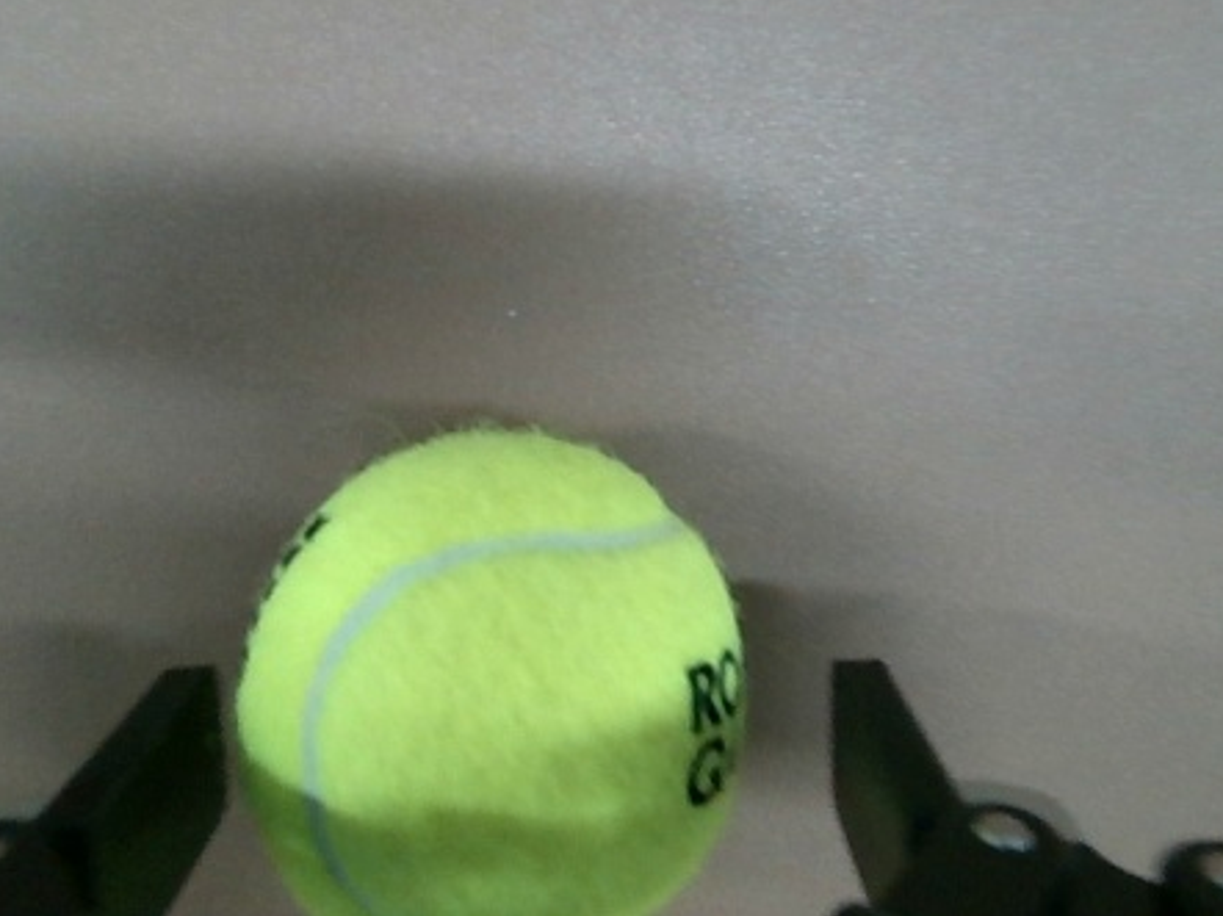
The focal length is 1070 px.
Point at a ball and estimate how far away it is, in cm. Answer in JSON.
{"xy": [491, 698], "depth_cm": 12.8}
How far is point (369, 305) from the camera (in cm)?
17.4
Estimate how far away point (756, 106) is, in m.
0.174
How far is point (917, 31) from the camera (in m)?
0.174
